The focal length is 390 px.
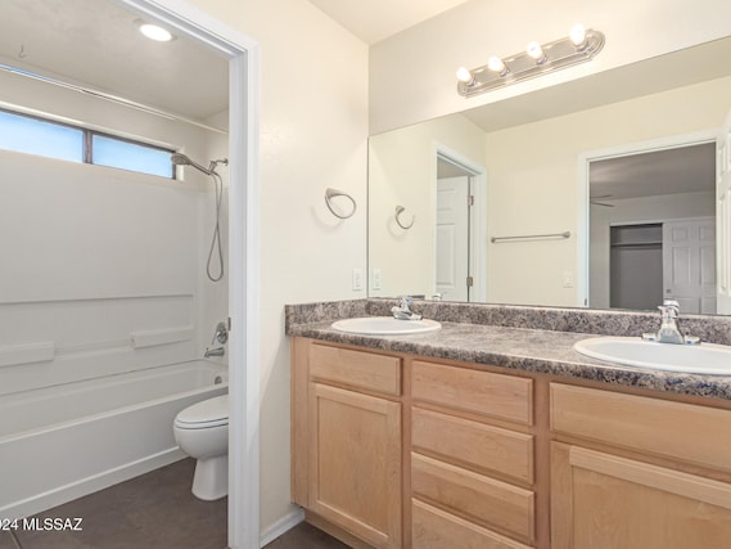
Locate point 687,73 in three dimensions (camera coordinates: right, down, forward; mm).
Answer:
(1127, -700, 1308)

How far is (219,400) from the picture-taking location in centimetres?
227

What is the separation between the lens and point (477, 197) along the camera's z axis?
1.91 m

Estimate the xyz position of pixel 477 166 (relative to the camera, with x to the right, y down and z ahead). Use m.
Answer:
(0.55, -0.53, 1.89)

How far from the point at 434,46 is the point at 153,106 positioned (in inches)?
88.4

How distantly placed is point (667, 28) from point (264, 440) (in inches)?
84.8

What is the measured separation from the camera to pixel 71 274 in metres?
2.58

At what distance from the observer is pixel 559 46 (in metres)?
1.51

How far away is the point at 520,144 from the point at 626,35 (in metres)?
0.53

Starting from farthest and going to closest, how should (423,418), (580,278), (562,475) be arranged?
(580,278) → (423,418) → (562,475)

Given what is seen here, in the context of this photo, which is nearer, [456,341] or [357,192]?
[456,341]

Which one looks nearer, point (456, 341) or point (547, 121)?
point (456, 341)

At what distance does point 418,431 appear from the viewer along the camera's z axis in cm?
131

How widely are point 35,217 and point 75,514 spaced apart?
169 centimetres

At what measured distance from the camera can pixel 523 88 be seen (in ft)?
5.36

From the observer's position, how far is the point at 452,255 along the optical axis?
6.48 feet

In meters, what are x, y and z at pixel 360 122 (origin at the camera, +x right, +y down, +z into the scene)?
(-0.02, -0.82, 2.12)

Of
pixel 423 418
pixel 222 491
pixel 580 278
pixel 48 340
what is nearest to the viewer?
pixel 423 418

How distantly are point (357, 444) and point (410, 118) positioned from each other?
1.56 meters

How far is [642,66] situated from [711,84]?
0.73 feet

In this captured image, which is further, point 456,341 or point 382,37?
point 382,37

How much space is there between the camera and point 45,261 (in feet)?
8.13

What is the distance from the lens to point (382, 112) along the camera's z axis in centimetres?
211
